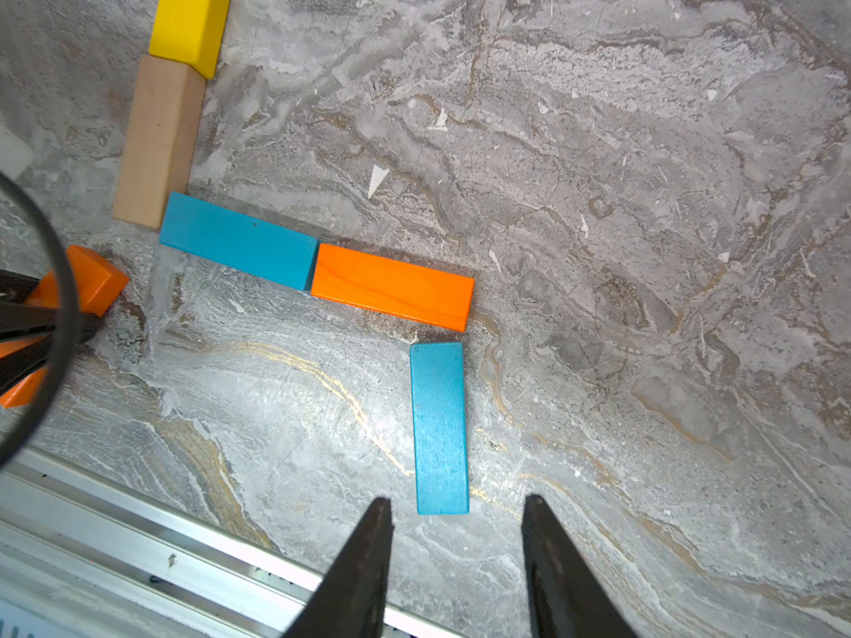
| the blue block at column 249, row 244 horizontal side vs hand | left |
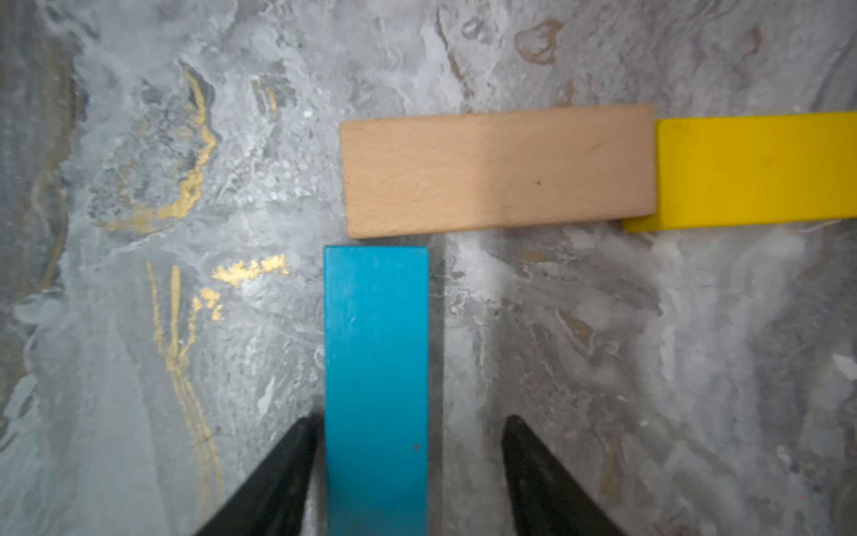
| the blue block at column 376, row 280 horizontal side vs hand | left |
